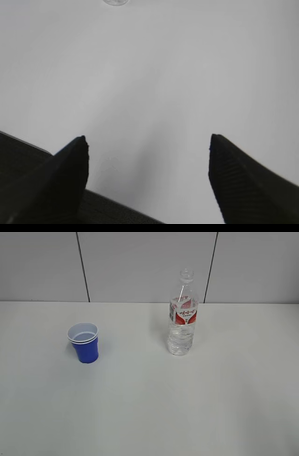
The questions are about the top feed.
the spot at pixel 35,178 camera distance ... 8 cm
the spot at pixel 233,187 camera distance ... 9 cm
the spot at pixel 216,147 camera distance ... 11 cm
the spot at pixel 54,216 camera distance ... 8 cm
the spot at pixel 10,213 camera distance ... 6 cm
